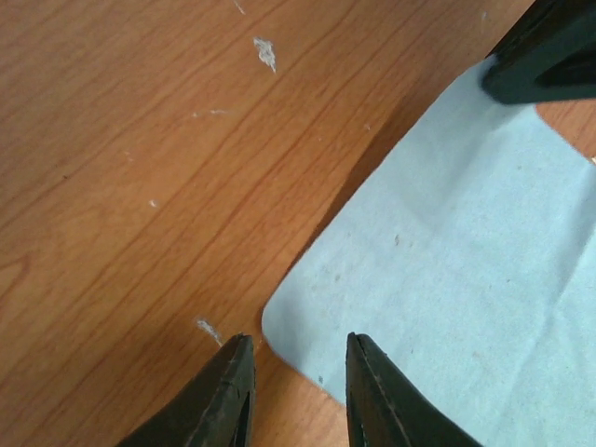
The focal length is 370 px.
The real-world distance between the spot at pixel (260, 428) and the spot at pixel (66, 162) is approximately 3.9 inches.
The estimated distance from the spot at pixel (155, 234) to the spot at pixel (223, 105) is 1.9 inches.
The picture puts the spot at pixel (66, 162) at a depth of 4.3 inches.
